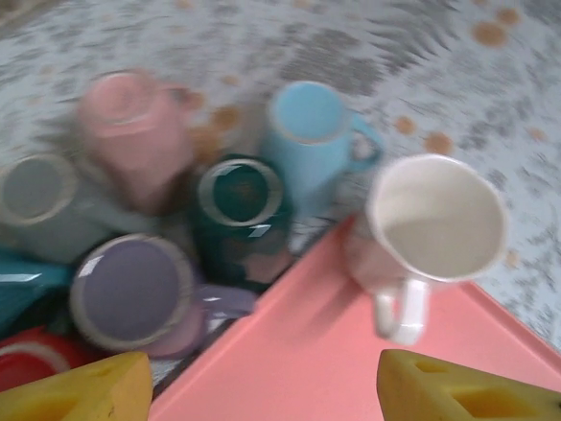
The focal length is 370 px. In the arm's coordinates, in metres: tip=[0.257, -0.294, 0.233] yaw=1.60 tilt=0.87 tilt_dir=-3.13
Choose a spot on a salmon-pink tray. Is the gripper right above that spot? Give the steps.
Salmon-pink tray: at (283, 387)
Going straight down, the gripper lands at: (259, 386)
Offset right in the image ~ 0.019 m
Offset up in the image ~ -0.002 m
Image right, in the arm's axes = (cos(yaw), sin(yaw)) = (cos(1.60), sin(1.60)) = (-0.029, 1.000)
Image up, in the arm's axes = (-sin(yaw), cos(yaw)) = (-1.000, -0.029)
Move = offset right * image right + offset up * image up = 0.019 * (-0.029, 1.000) + (-0.002) * (-1.000, -0.029) = (0.001, 0.019) m
New position = tip + move = (0.257, -0.294) + (0.001, 0.019) = (0.258, -0.275) m
Distance to move = sqrt(0.001**2 + 0.019**2) = 0.019 m
Lined up (within 0.02 m)? 0.019 < 0.02, so yes
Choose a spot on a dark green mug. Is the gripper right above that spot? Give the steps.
Dark green mug: at (240, 216)
Going straight down, the gripper lands at: (259, 386)
Offset right in the image ~ -0.010 m
Offset up in the image ~ 0.093 m
Image right, in the arm's axes = (cos(yaw), sin(yaw)) = (cos(1.60), sin(1.60)) = (-0.029, 1.000)
Image up, in the arm's axes = (-sin(yaw), cos(yaw)) = (-1.000, -0.029)
Move = offset right * image right + offset up * image up = -0.010 * (-0.029, 1.000) + 0.093 * (-1.000, -0.029) = (-0.093, -0.013) m
New position = tip + move = (0.257, -0.294) + (-0.093, -0.013) = (0.164, -0.307) m
Distance to move = sqrt((-0.093)**2 + (-0.013)**2) = 0.094 m
Lined up (within 0.02 m)? 0.094 >= 0.02, so no
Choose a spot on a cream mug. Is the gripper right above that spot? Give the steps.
Cream mug: at (430, 230)
Going straight down, the gripper lands at: (259, 386)
Offset right in the image ~ 0.129 m
Offset up in the image ~ 0.105 m
Image right, in the arm's axes = (cos(yaw), sin(yaw)) = (cos(1.60), sin(1.60)) = (-0.029, 1.000)
Image up, in the arm's axes = (-sin(yaw), cos(yaw)) = (-1.000, -0.029)
Move = offset right * image right + offset up * image up = 0.129 * (-0.029, 1.000) + 0.105 * (-1.000, -0.029) = (-0.109, 0.126) m
New position = tip + move = (0.257, -0.294) + (-0.109, 0.126) = (0.148, -0.168) m
Distance to move = sqrt((-0.109)**2 + 0.126**2) = 0.167 m
Lined up (within 0.02 m)? 0.167 >= 0.02, so no
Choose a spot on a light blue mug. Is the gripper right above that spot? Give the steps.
Light blue mug: at (313, 127)
Going straight down, the gripper lands at: (259, 386)
Offset right in the image ~ 0.039 m
Offset up in the image ~ 0.165 m
Image right, in the arm's axes = (cos(yaw), sin(yaw)) = (cos(1.60), sin(1.60)) = (-0.029, 1.000)
Image up, in the arm's axes = (-sin(yaw), cos(yaw)) = (-1.000, -0.029)
Move = offset right * image right + offset up * image up = 0.039 * (-0.029, 1.000) + 0.165 * (-1.000, -0.029) = (-0.166, 0.034) m
New position = tip + move = (0.257, -0.294) + (-0.166, 0.034) = (0.091, -0.260) m
Distance to move = sqrt((-0.166)**2 + 0.034**2) = 0.169 m
Lined up (within 0.02 m)? 0.169 >= 0.02, so no
